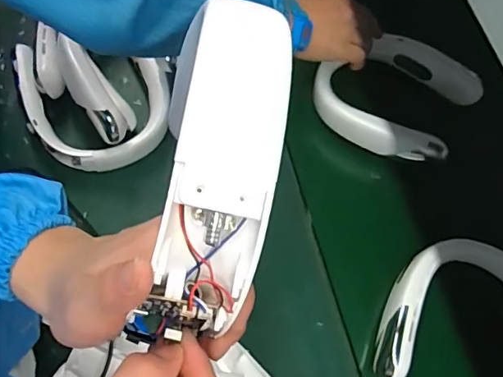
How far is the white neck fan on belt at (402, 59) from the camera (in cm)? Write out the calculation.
Opposite edges: (315, 72), (447, 151)
Physical size ≈ 21.1 cm
Size in the image = √((447 − 315)² + (151 − 72)²) = 154 px
Focal length ≈ 500 px
Distance = focal length × physical size ÷ size in the image = 500 × 21.1 ÷ 154 = 68.5 cm
